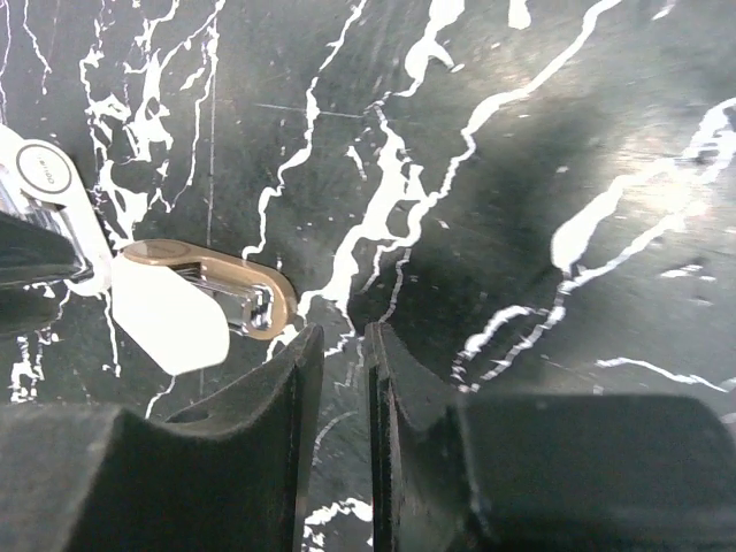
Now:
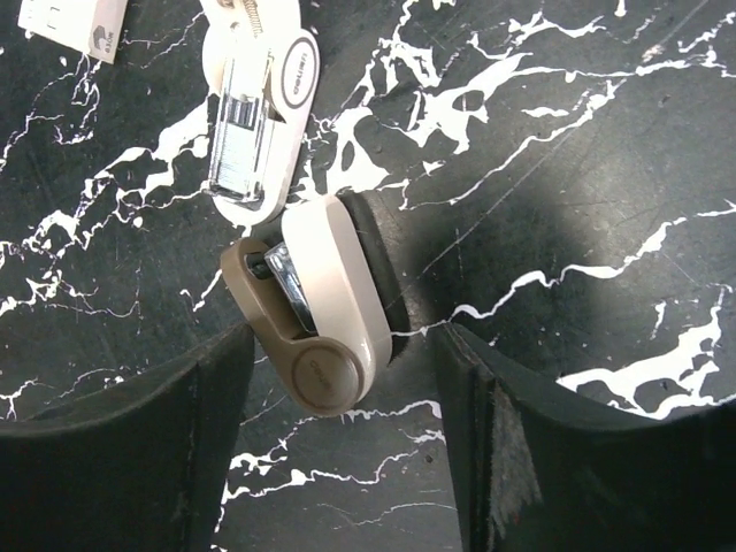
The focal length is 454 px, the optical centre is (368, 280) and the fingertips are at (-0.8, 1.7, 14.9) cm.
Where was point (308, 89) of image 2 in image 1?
[67, 175]
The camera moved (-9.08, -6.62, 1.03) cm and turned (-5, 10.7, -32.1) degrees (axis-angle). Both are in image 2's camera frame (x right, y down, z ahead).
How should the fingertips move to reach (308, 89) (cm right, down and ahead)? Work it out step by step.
Match in image 1: (67, 175)
Lens distortion: small
With the camera's turn undone = (67, 175) rotated by (5, -10.7, 32.1) degrees = (55, -84)
Shift in x = 55 - 308 = -253 px
Pixels from centre = 55 - 368 = -313 px
Depth = (focal length × move right - pixels from centre × move ahead) / shift = (454 × (-9.08) - (-313) × 1.03) / (-253) = (-4122.32 - (-322.39)) / (-253) = -3799.93 / (-253) = 15.0 cm
Right of the camera = (x - centre x) × depth / focal length = (308 - 368) × 15.0 / 454 = -2.0 cm
Down from the camera = (y - centre y) × depth / focal length = (89 - 280) × 15.0 / 454 = -6.3 cm
Offset = (right, down, depth) - fingertips = (-2.0, -6.3, 15.0) - (-0.8, 1.7, 14.9) = (-1.2, -8.0, 0.1) cm
If I closed now, would that point be between the fingertips? no
